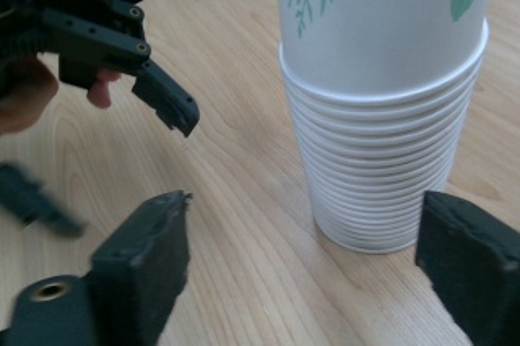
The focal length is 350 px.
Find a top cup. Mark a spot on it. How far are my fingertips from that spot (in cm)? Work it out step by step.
Where the fingertips would meet: pixel (301, 215), depth: about 11.2 cm
Top cup: pixel (369, 47), depth: about 10.2 cm
Forward = object depth - fingertip depth = 10.2 - 11.2 = -1.0 cm
Right of the fingertips: about 1.9 cm
Down from the fingertips: about -4.9 cm
Total distance = sqrt(forward^2 + right^2 + down^2) = sqrt((-1.0)^2 + 1.9^2 + (-4.9)^2) = 5.3 cm
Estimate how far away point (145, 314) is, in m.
0.067
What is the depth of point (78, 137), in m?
0.318
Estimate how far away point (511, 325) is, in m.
0.068
